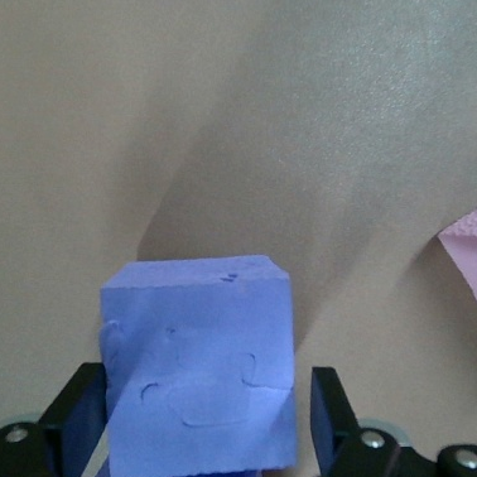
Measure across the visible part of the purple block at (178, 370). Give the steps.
True span ≈ 5.7 cm
Edges: (106, 375), (293, 363)
Span in pixels = √((293 - 106)² + (375 - 363)²) = 187 px
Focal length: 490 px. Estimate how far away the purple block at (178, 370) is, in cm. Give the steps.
Distance = focal length × true span / span in pixels = 490 × 5.7 / 187 = 14.9 cm
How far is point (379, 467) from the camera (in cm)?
10.2
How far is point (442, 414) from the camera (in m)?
0.210
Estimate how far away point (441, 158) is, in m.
0.207
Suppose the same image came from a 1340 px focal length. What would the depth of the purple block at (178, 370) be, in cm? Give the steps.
Distance = focal length × true span / span in pixels = 1340 × 5.7 / 187 = 40.8 cm
